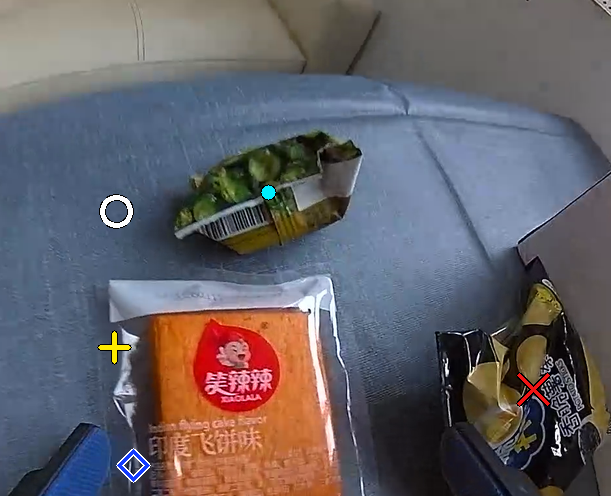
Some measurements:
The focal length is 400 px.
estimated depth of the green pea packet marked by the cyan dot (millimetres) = 128
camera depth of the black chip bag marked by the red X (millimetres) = 131
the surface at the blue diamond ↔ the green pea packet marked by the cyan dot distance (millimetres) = 97
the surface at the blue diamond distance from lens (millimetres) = 101
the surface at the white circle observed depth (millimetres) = 141
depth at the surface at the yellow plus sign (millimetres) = 118
